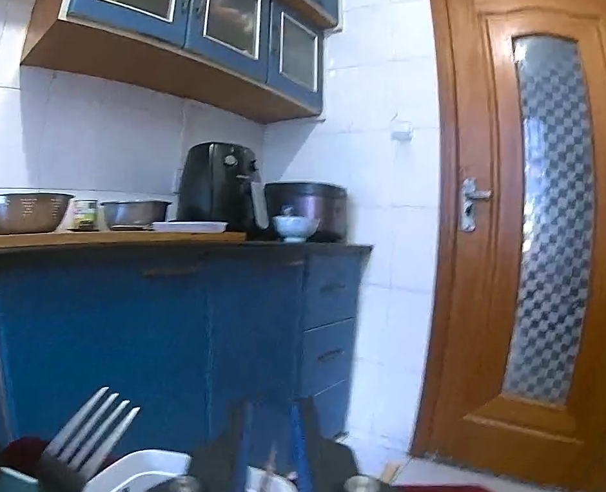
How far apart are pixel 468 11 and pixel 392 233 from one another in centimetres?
96.5

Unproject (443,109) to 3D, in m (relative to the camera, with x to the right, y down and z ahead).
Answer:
(0.516, -0.516, 1.337)

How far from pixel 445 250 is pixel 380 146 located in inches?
18.23

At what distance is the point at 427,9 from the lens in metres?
1.352

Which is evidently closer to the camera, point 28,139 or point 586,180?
point 28,139

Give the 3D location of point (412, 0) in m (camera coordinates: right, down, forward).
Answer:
(0.471, -1.043, 1.382)

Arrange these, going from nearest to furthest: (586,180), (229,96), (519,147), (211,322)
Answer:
(211,322) < (586,180) < (519,147) < (229,96)

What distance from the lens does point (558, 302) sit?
111.8cm

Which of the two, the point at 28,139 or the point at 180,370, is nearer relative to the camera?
the point at 180,370

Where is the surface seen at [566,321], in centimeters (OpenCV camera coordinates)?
(89.1, 20.8, 109.7)

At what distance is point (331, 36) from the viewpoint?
1.588 m

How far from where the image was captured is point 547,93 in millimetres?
1130

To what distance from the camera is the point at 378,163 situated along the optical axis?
1.488 metres

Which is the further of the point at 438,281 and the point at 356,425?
the point at 356,425

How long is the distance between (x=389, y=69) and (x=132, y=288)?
1.288 metres

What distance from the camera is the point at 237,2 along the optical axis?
114.3cm

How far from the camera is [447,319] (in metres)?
1.324

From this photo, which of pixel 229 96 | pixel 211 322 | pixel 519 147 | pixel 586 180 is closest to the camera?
pixel 211 322

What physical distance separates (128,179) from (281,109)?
2.214 feet

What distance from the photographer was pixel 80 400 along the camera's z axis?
1.920ft

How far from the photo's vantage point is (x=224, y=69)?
113.7 centimetres

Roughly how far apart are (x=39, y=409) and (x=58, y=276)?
23.1 cm

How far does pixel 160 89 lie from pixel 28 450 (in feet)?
4.041
